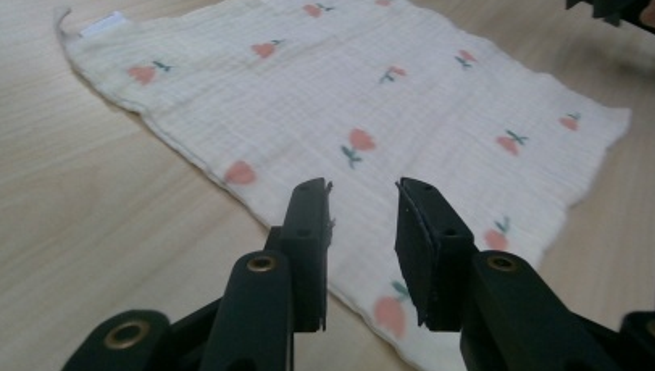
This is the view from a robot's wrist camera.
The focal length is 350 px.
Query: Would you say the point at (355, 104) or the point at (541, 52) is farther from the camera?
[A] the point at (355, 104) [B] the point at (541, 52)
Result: [B] the point at (541, 52)
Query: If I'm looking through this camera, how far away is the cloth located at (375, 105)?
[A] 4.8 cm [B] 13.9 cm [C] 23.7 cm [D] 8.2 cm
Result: [C] 23.7 cm
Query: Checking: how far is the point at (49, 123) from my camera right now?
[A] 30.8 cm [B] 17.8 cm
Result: [B] 17.8 cm
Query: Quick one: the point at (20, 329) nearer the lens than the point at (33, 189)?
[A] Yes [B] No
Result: [A] Yes
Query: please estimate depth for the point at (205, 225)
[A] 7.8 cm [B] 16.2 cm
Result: [B] 16.2 cm
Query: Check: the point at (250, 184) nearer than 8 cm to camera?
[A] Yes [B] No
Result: [B] No
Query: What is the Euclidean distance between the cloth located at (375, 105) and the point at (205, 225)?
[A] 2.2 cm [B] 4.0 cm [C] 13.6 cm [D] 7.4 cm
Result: [C] 13.6 cm
